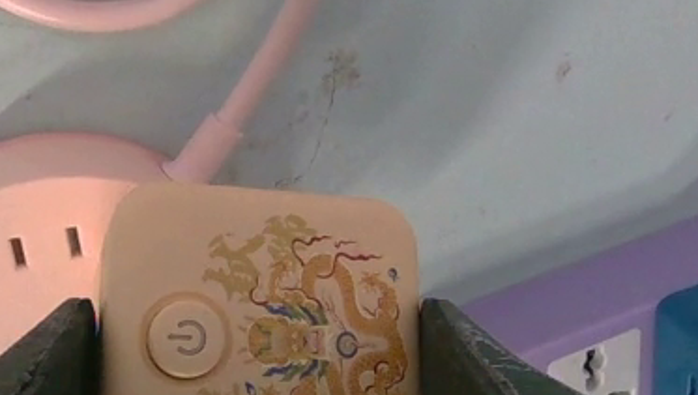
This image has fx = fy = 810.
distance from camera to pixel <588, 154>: 10.4 in
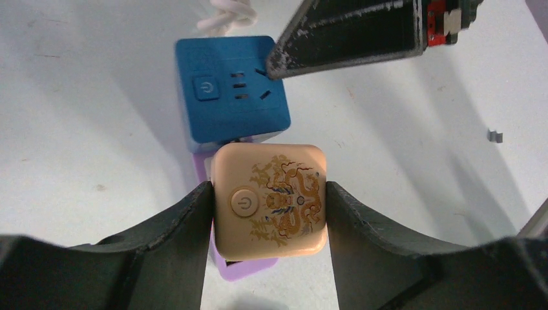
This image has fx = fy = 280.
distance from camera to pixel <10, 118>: 7.9 in
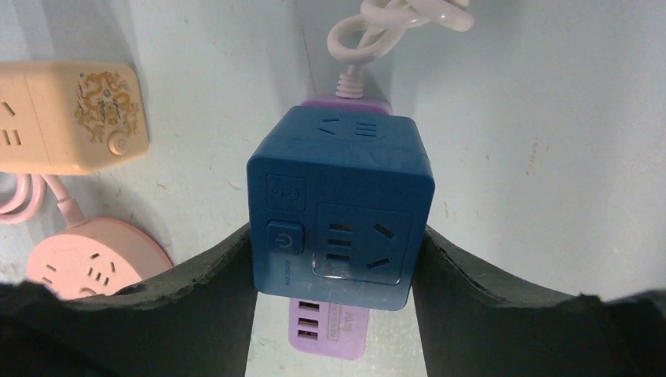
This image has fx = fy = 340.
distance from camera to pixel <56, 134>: 6.4 in
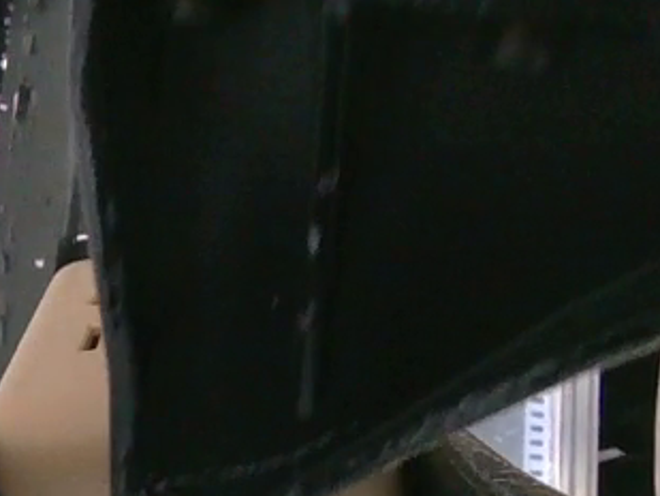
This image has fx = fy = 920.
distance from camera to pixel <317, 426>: 4.0 in
